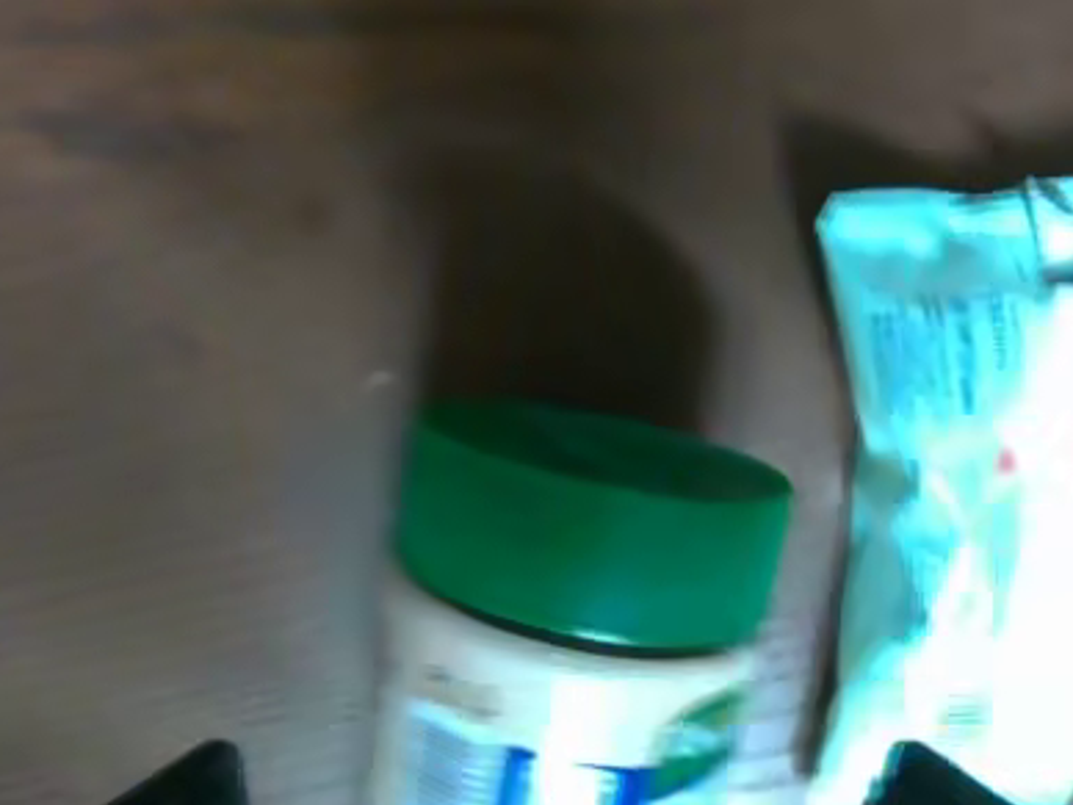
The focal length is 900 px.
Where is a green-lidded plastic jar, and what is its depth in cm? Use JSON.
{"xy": [590, 526], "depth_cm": 12.8}
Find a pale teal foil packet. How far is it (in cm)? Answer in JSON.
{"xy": [1052, 302], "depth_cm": 15.6}
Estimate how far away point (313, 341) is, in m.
0.182
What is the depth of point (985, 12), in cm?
17.1
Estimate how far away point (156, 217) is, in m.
0.175
